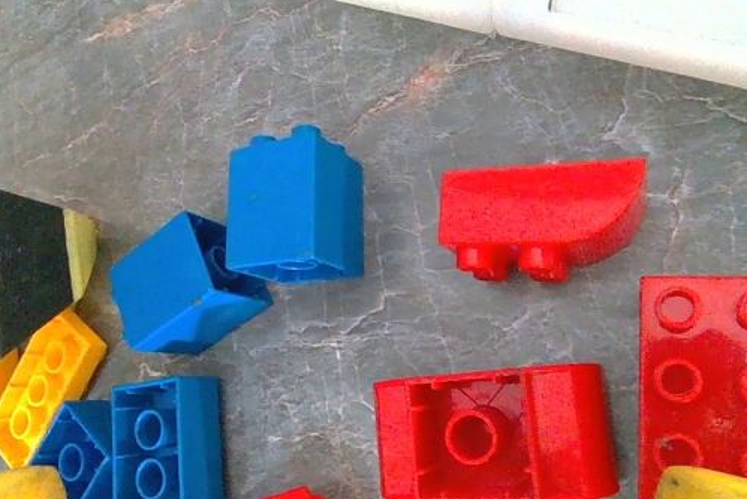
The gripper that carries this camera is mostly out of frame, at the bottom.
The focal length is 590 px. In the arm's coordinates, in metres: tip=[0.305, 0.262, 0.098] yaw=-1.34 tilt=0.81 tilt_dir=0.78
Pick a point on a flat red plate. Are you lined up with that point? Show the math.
Flat red plate: at (723, 370)
Going straight down, the gripper lands at: (477, 462)
Error right in the picture ≈ 0.055 m
Error up in the picture ≈ 0.021 m
Picture right, in the arm's axes = (cos(yaw), sin(yaw)) = (cos(-1.34), sin(-1.34)) = (0.229, -0.973)
Picture up, in the arm's axes = (-sin(yaw), cos(yaw)) = (0.973, 0.229)
Move = error right × picture right + error up × picture up = 0.055 × (0.229, -0.973) + 0.021 × (0.973, 0.229) = (0.033, -0.049) m
New position = tip + move = (0.305, 0.262) + (0.033, -0.049) = (0.338, 0.213) m
Distance to move = √(0.033² + (-0.049)²) = 0.059 m
Lined up (within 0.02 m)? 0.059 ≥ 0.02, so no
